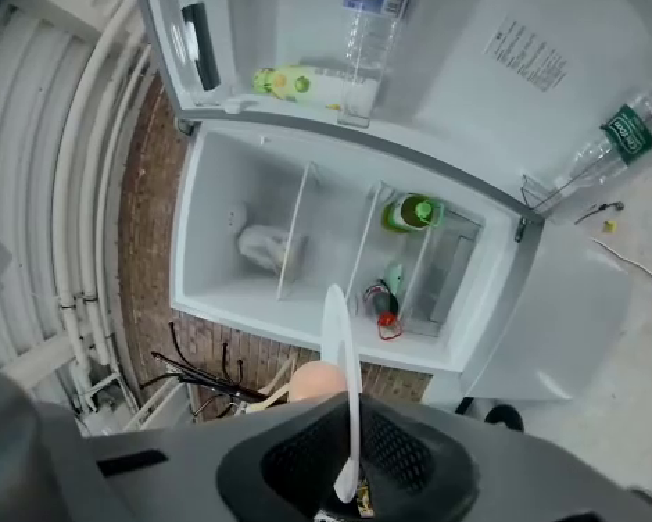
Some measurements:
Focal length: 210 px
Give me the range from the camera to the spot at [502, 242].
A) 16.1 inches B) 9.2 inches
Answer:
A)
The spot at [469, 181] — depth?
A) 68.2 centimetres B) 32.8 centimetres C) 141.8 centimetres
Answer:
B)
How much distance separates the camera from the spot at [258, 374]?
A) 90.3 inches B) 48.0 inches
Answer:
B)
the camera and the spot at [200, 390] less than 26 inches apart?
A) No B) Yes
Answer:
A)
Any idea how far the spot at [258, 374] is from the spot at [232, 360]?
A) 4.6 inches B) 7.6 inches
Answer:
B)
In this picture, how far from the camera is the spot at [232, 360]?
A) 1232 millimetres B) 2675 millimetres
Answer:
A)
